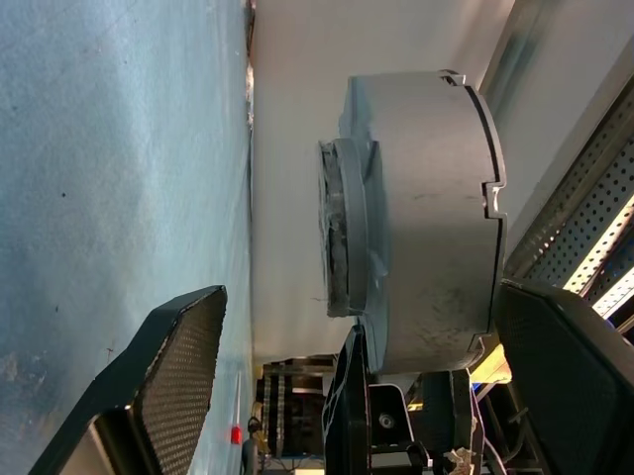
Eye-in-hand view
line length the spot at <187, 427> to the housing near <425, 208>: 6.9 centimeters
nearer the camera, the housing near <425, 208> or the spot at <149, 17>: The housing near <425, 208>
camera range to the spot at <452, 252>: 8.9 centimeters
the spot at <184, 383>-the spot at <114, 257> closer to camera: The spot at <184, 383>
camera range to the spot at <16, 73>: 9.4 centimeters
closest to lens, the spot at <362, 103> or the spot at <187, 427>: The spot at <187, 427>
